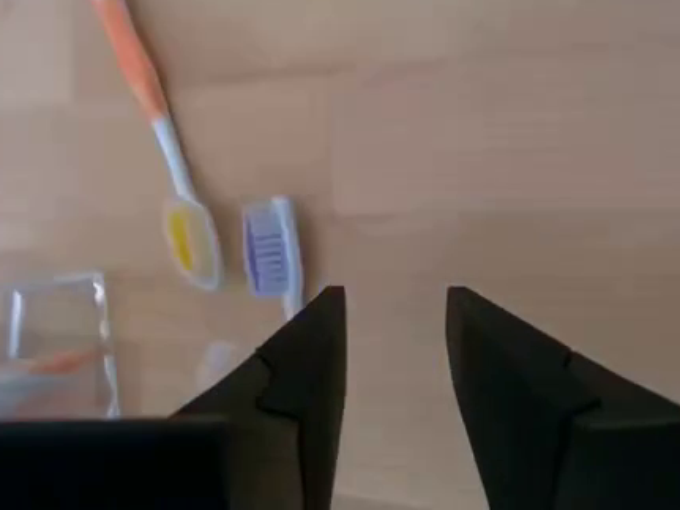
- In the real world, how long is the purple-bristled toothbrush at (272,245)? In centimetres, please. Roughly is fine. Leave out the unit.
= 3
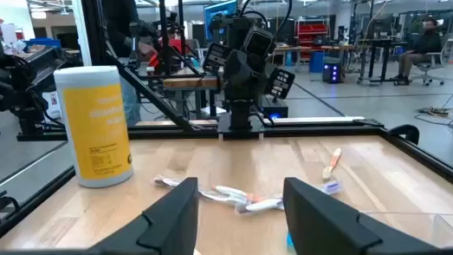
- In the real world, how long is the yellow label at (102,126)? In centimetres, please. Roughly is fine. Leave out the unit.
= 16
